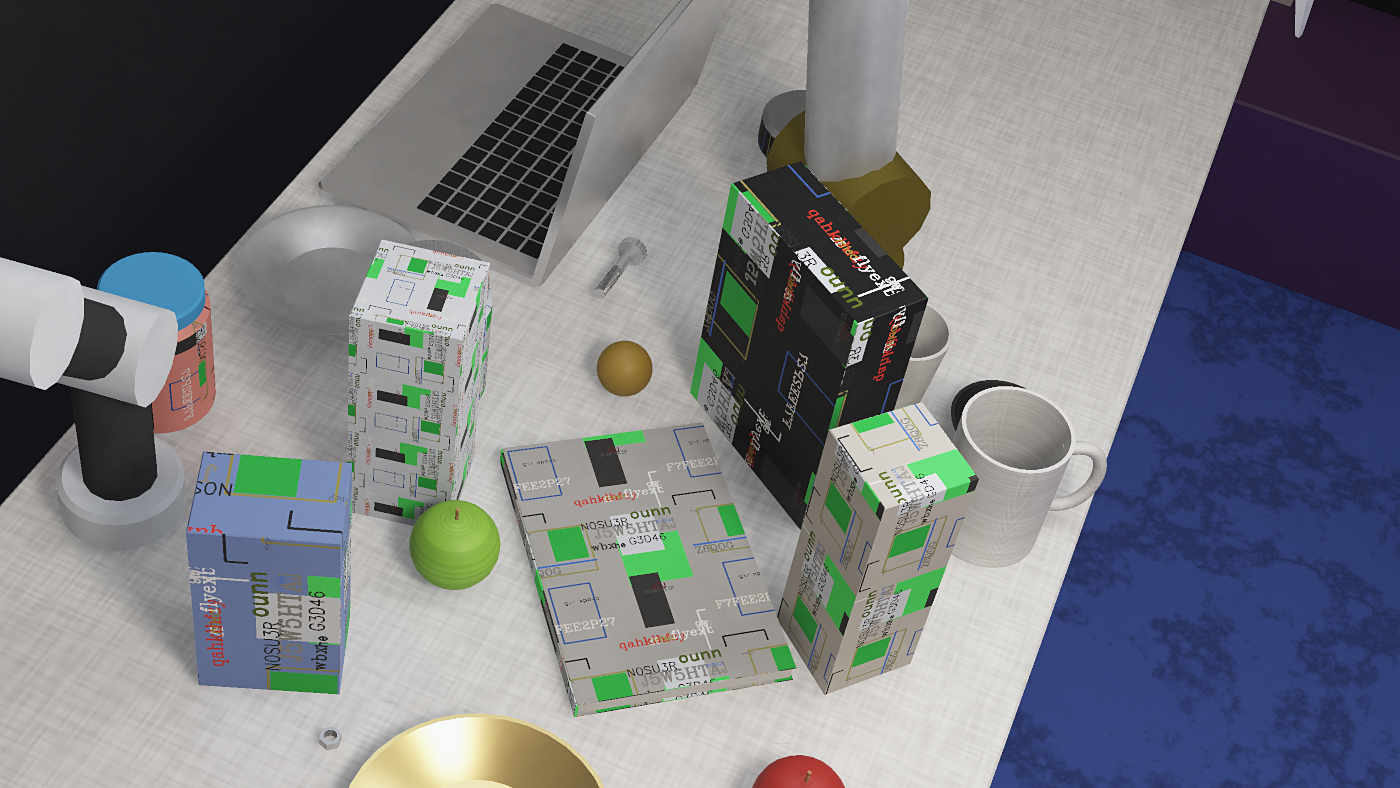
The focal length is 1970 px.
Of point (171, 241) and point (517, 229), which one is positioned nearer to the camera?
point (517, 229)

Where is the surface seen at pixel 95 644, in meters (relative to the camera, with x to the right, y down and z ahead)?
(-0.399, 0.165, 1.299)

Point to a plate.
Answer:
(313, 264)

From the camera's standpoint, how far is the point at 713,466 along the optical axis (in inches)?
57.46

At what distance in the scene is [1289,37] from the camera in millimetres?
3097

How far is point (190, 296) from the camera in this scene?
4.476 ft

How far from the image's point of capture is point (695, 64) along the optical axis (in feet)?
5.623

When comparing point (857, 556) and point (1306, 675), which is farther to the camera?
point (1306, 675)

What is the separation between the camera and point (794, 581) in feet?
4.420

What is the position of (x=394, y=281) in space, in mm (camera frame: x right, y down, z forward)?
(-199, -73, 1284)

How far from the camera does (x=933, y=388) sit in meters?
1.567

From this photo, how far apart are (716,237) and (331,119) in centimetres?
81.7

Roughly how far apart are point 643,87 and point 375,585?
1.485 ft

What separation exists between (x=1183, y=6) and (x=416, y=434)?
40.53 inches

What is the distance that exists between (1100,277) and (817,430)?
42.1 centimetres

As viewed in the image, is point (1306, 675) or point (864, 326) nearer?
point (864, 326)

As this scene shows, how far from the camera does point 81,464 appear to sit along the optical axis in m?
1.329

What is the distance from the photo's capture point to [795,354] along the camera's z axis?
53.99 inches
